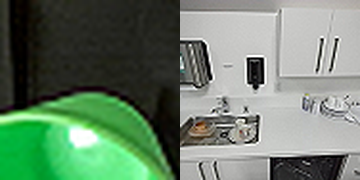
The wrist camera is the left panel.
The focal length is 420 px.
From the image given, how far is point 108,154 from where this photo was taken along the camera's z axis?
181 millimetres

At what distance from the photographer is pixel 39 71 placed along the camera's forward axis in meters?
0.581

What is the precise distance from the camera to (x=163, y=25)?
0.445 m

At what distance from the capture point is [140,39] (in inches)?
19.34

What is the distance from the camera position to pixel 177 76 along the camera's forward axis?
43.3 cm

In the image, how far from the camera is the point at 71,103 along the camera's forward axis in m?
0.162

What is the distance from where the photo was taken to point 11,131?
0.577 ft

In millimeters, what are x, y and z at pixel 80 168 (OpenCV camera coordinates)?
(-4, 35, 191)

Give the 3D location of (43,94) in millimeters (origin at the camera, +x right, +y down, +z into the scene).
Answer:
(-61, 5, 567)

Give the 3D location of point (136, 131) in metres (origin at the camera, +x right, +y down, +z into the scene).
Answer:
(0.018, 0.015, 0.158)

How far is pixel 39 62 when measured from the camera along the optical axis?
58.4 centimetres

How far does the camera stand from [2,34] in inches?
22.58
